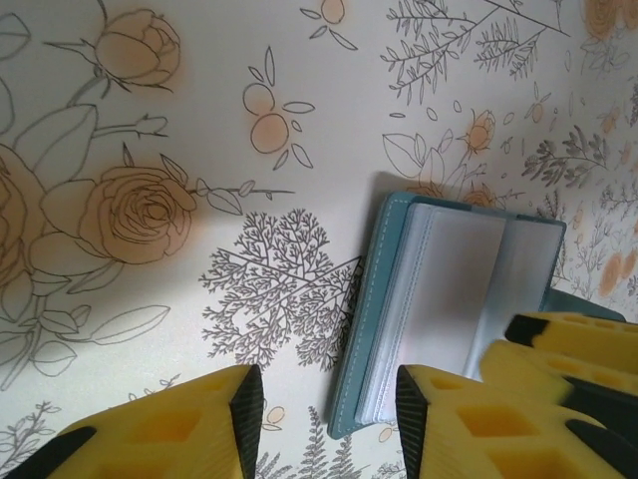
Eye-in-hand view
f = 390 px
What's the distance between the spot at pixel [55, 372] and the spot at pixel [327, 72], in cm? Approximately 11.3 centimeters.
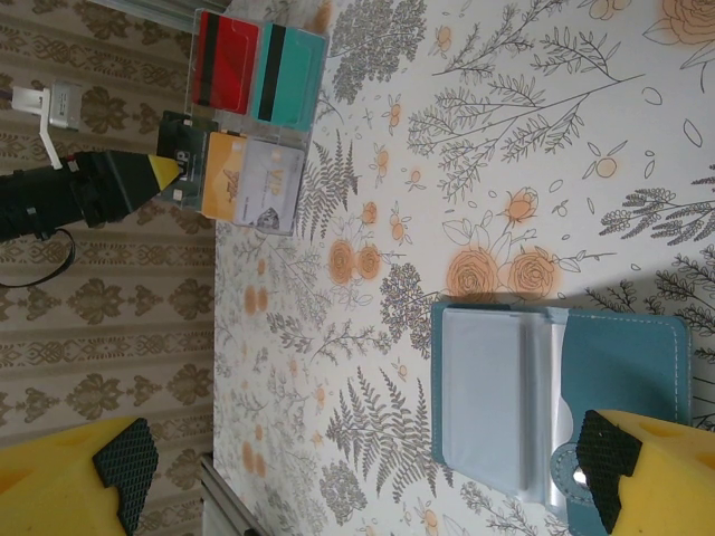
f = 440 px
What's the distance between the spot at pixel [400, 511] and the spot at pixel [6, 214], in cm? Approximately 41.0 centimeters.
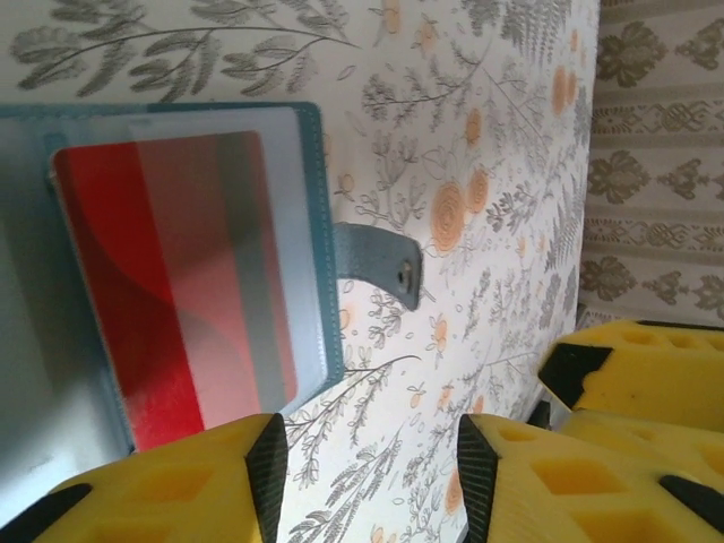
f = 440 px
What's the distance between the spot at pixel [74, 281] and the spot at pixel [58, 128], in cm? Approximately 3.2 centimeters.
